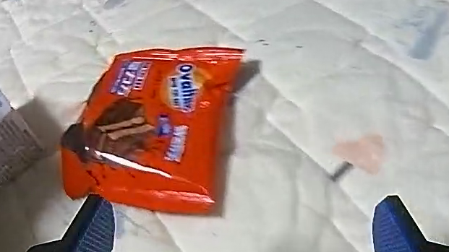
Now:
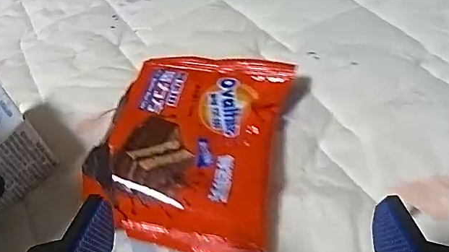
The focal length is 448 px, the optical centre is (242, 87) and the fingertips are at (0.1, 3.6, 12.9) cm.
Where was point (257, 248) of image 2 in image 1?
[206, 200]
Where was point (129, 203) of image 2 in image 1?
[100, 169]
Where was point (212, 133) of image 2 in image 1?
[172, 110]
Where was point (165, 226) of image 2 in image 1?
[130, 186]
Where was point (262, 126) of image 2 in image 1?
[213, 100]
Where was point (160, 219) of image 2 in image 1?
[125, 181]
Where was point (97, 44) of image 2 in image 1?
[77, 46]
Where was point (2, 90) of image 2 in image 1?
out of view
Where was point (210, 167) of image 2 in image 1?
[168, 135]
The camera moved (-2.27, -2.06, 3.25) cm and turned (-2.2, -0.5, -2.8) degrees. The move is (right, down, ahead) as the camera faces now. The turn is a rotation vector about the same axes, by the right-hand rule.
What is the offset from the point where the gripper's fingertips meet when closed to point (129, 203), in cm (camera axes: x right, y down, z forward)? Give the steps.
In image 1: (100, 169)
Lens distortion: small
With the camera's turn undone = (100, 169) rotated by (2.2, 0.5, 2.8) degrees = (102, 144)
Shift in y = 144 − 203 = -59 px
Pixels from centre = 144 − 87 = 57 px
Depth = (focal length × move down − pixels from centre × move ahead) / shift = (448 × (-2.06) − 57 × 3.25) / (-59) = (-922.88 − 185.25) / (-59) = -1108.13 / (-59) = 18.8 cm
Right of the camera ≈ -5.0 cm
Down from the camera ≈ 5.1 cm
From the fingertips = (right, down, depth) − fingertips = (-5.0, 5.1, 18.8) − (0.1, 3.6, 12.9) = (-5.1, 1.5, 5.9) cm
If I closed now, would that point be between the fingertips? no
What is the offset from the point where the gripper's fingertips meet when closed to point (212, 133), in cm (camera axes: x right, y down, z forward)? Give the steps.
In image 1: (172, 110)
Lens distortion: small
With the camera's turn undone = (172, 110) rotated by (2.2, 0.5, 2.8) degrees = (175, 89)
Shift in y = 89 − 133 = -44 px
Pixels from centre = 89 − 87 = 2 px
Depth = (focal length × move down − pixels from centre × move ahead) / shift = (448 × (-2.06) − 2 × 3.25) / (-44) = (-922.88 − 6.5) / (-44) = -929.38 / (-44) = 21.1 cm
Right of the camera = (x − centre x) × depth / focal length = (212 − 242) × 21.1 / 448 = -1.4 cm
Down from the camera = (y − centre y) × depth / focal length = (133 − 87) × 21.1 / 448 = 2.2 cm
From the fingertips = (right, down, depth) − fingertips = (-1.4, 2.2, 21.1) − (0.1, 3.6, 12.9) = (-1.5, -1.4, 8.2) cm
If I closed now, would that point be between the fingertips? no
